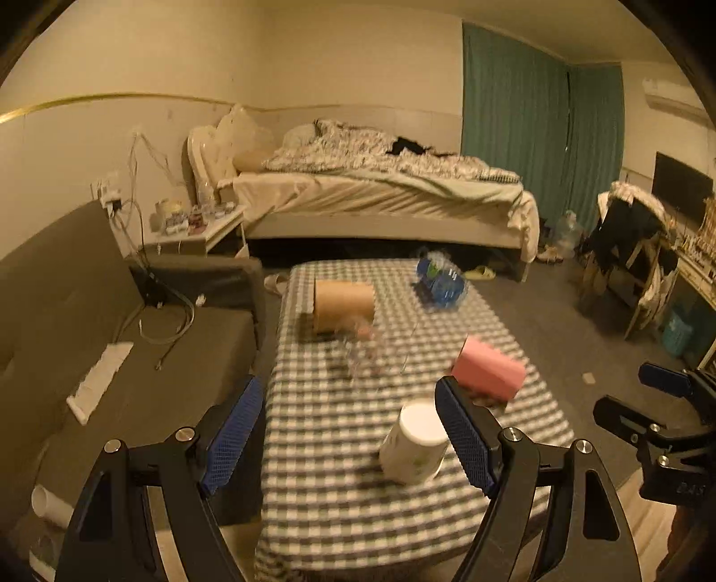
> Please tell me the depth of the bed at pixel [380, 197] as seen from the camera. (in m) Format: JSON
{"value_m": 1.405}
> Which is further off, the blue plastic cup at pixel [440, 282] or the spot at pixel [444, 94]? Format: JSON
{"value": "spot at pixel [444, 94]"}
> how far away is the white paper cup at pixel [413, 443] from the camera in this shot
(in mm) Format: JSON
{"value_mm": 208}
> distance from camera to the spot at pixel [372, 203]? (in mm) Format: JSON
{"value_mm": 1423}
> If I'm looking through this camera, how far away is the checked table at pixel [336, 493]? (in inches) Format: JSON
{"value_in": 9.1}
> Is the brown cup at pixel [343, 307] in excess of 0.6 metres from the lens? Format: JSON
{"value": false}
